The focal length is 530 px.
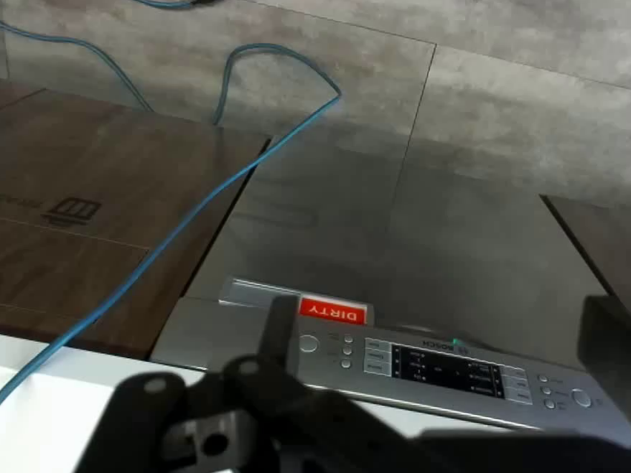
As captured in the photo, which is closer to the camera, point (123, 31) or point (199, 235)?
point (199, 235)

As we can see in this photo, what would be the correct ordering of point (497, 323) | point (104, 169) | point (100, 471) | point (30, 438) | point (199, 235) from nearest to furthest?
point (100, 471) → point (30, 438) → point (497, 323) → point (199, 235) → point (104, 169)

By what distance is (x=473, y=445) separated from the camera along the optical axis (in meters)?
0.09

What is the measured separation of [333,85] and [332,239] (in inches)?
17.46

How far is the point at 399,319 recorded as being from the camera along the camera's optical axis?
1.971ft

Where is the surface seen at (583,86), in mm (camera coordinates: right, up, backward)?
(529, 297, -1023)

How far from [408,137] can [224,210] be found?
0.50 m

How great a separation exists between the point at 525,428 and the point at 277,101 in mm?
824

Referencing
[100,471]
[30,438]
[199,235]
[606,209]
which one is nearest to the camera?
[100,471]

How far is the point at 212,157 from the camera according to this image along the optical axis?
0.93 meters

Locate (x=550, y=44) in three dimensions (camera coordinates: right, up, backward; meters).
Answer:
(0.452, 0.370, -0.999)

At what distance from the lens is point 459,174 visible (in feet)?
3.60

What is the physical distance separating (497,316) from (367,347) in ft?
0.63

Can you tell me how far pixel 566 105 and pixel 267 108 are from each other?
607 mm

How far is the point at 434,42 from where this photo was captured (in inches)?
40.00

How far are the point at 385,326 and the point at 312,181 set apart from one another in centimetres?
40.6

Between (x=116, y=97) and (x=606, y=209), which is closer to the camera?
(x=606, y=209)

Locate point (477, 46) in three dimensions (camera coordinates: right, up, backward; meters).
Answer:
(0.313, 0.368, -1.012)

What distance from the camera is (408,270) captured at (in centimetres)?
70.0

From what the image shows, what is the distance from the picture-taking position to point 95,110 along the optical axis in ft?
3.41

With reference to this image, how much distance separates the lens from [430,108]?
1074mm

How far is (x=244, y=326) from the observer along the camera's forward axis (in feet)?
1.80

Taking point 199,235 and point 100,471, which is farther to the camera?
point 199,235
